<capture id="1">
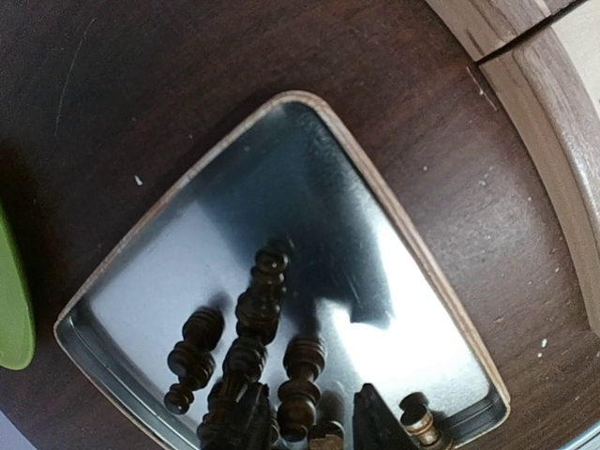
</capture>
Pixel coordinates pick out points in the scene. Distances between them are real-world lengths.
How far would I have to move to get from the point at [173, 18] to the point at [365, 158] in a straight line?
0.088 meters.
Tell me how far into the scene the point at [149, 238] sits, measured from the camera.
0.115 meters.
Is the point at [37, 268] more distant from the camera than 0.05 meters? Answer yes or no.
Yes.
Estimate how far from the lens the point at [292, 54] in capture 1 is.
0.093 meters.
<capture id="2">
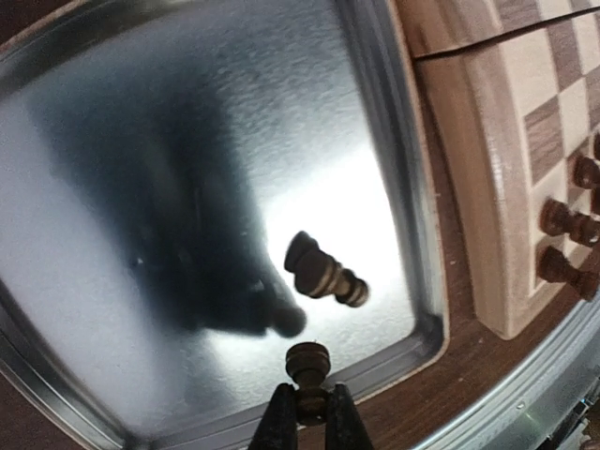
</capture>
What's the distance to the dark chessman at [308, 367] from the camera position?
0.096 meters.
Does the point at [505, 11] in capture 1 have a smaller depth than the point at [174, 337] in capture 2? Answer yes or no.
Yes.
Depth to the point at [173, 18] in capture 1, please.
0.091 meters.
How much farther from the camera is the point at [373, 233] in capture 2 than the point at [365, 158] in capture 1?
0.022 meters.
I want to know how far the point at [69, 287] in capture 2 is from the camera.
0.083 meters.
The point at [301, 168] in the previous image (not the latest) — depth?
0.103 meters.
